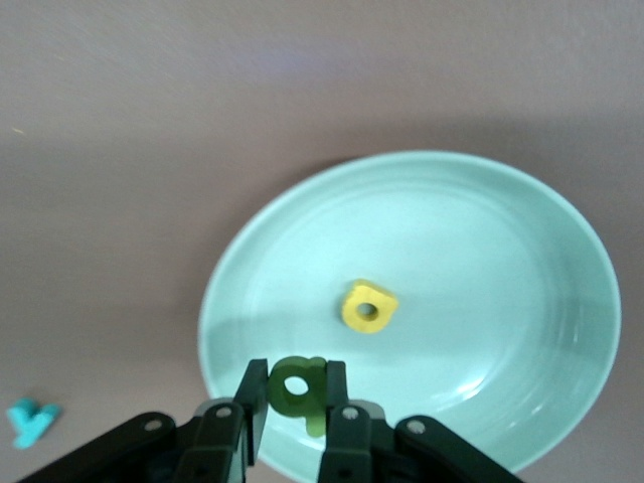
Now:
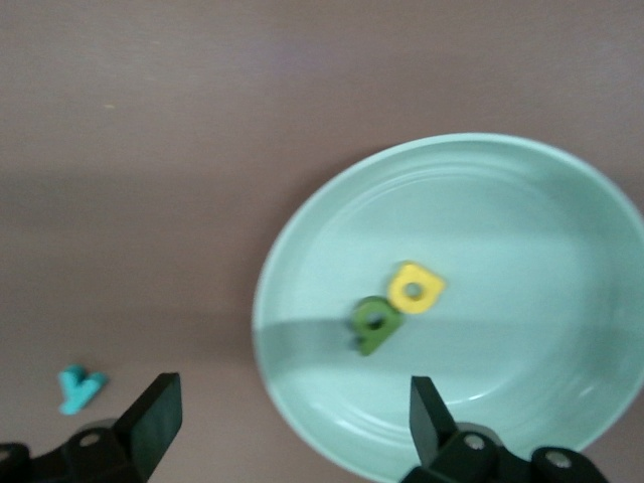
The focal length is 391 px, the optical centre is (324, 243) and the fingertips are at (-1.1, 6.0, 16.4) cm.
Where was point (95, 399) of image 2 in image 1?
[50, 430]
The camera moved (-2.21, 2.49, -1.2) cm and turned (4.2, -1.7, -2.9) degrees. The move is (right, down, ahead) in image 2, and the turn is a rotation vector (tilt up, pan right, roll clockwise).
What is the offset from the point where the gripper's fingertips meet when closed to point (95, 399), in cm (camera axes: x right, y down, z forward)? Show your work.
Same point in image 1: (50, 430)
Lens distortion: small
With the camera's turn undone = (50, 430) rotated by (-4.2, 1.7, 2.9) degrees = (47, 448)
Parallax in y = 448 - 399 = 49 px
Pixels from centre = 448 - 243 = 205 px
Depth = (focal length * move down - pixels from centre * move ahead) / parallax = (391 * 2.49 - 205 * (-1.2)) / 49 = (973.59 - (-246)) / 49 = 1219.59 / 49 = 24.9 cm
Right of the camera: about -14.8 cm
Down from the camera: about 10.1 cm
From the fingertips = (right, down, depth) - fingertips = (-14.8, 10.1, 24.9) - (-1.1, 6.0, 16.4) = (-13.7, 4.1, 8.5) cm
Would the fingertips close on that exact spot? no
